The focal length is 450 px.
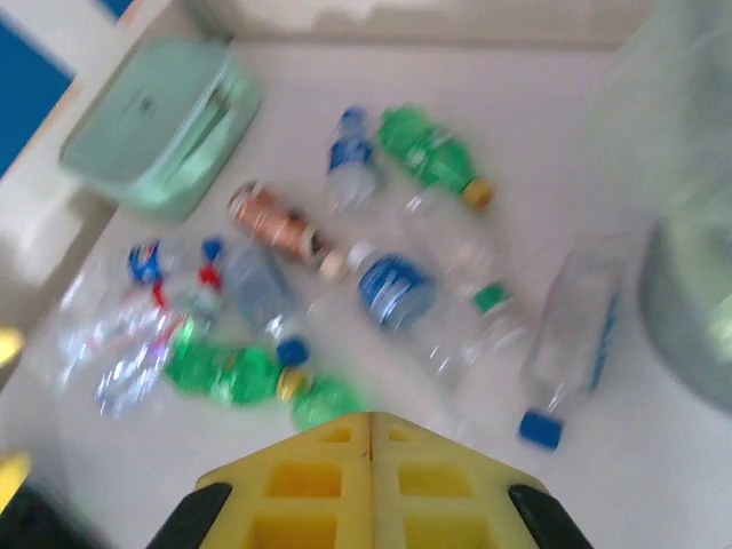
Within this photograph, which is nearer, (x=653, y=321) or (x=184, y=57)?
(x=653, y=321)

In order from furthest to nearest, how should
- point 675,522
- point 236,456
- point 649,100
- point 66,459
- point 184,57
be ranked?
1. point 184,57
2. point 66,459
3. point 236,456
4. point 675,522
5. point 649,100

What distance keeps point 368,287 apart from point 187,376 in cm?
21.6

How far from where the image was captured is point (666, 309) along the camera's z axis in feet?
0.986

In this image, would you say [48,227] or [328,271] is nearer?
[328,271]

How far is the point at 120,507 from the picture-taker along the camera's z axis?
49.0 cm

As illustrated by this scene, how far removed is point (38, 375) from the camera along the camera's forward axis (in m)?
0.619

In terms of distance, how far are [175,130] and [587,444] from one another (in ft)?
1.903

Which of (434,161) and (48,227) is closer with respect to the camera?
(434,161)

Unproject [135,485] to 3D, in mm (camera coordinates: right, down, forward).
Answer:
(-253, 234, 494)

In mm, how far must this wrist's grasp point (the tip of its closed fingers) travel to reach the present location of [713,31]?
177

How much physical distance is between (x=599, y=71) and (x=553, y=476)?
0.427 meters

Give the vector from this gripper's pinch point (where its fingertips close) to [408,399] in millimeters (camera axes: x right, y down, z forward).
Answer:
(41, 85, 331)

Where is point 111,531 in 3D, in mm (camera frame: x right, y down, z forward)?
(-273, 278, 482)

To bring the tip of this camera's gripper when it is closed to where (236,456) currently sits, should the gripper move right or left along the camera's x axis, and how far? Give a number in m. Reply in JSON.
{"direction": "left", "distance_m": 0.134}

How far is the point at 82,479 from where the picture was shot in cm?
52.2

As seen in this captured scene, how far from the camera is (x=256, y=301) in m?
0.466

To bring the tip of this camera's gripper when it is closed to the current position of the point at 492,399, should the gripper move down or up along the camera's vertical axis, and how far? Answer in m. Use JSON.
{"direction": "down", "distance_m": 0.078}

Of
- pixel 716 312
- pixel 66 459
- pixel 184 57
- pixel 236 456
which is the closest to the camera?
pixel 716 312

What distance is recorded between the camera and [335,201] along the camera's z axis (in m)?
0.491

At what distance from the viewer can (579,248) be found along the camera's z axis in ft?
1.394

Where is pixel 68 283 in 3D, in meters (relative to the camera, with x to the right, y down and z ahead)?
(-0.475, 0.014, 0.715)

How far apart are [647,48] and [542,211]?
0.283m

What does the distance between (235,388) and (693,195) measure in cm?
39.2

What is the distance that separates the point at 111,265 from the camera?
0.645 meters

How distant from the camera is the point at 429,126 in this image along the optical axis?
18.81 inches

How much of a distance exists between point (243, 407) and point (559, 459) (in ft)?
1.032
